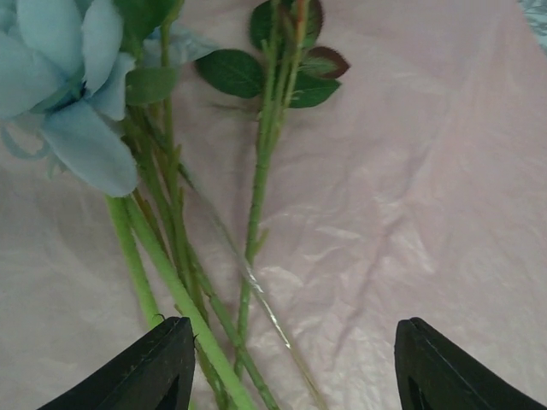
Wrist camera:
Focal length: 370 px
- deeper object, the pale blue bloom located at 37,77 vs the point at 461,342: The point at 461,342
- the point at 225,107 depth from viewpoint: 205 mm
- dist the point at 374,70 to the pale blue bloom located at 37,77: 178 mm
